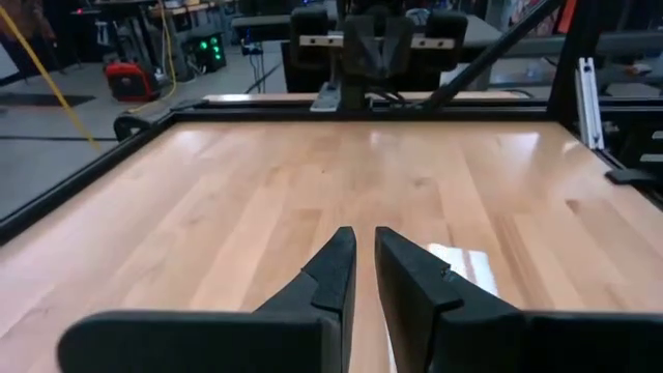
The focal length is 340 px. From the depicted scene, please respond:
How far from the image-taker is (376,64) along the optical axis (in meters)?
0.331

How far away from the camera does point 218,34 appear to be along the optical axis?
4.694 m

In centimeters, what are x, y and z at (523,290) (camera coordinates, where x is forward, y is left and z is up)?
(29.9, -17.0, -9.0)

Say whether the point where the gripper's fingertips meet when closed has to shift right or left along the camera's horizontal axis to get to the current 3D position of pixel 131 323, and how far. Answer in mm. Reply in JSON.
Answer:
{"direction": "left", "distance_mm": 32}

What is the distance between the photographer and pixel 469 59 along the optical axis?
36.83 inches

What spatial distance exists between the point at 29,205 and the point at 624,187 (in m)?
0.769

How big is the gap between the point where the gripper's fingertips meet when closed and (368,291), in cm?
21.2

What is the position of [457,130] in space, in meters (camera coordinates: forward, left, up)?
(0.607, -0.223, 0.110)

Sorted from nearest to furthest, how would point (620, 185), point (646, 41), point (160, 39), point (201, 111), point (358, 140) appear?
point (620, 185), point (358, 140), point (201, 111), point (646, 41), point (160, 39)

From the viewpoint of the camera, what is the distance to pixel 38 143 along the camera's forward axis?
9.864 ft

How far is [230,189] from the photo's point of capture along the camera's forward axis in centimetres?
46.9

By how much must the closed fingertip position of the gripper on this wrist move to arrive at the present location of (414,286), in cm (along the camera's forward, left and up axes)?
(-3.8, -0.7, -0.1)

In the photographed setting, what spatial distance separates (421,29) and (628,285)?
316 millimetres

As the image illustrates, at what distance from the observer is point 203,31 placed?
454.0 cm

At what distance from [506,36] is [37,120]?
458.5 centimetres

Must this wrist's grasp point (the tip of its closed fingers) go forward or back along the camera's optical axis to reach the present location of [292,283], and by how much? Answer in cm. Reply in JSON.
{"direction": "back", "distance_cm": 4.0}

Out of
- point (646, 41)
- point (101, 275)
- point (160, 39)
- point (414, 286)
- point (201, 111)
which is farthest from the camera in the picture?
point (160, 39)

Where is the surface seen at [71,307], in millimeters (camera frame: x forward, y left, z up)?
(305, 241, -107)

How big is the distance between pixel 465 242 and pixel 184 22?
5206mm

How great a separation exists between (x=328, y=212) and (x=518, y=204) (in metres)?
0.231

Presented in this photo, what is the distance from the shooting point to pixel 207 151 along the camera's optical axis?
1.896 ft

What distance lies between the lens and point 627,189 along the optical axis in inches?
16.72

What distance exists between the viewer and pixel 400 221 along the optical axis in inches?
15.33

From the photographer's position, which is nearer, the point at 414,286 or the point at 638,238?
the point at 414,286

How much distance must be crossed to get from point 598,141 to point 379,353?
50.8cm

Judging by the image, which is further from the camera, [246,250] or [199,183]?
[199,183]
